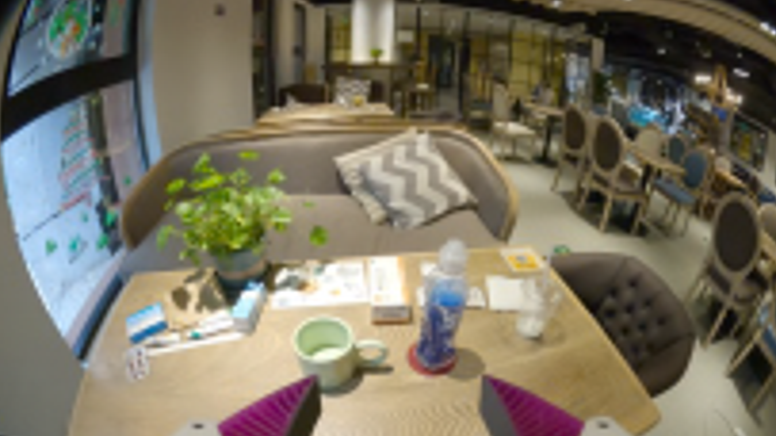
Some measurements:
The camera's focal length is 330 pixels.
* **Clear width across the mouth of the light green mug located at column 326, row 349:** 3.6 in
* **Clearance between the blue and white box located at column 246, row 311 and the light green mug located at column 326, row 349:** 5.2 in
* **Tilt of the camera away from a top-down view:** 62°
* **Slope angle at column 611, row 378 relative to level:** 0°
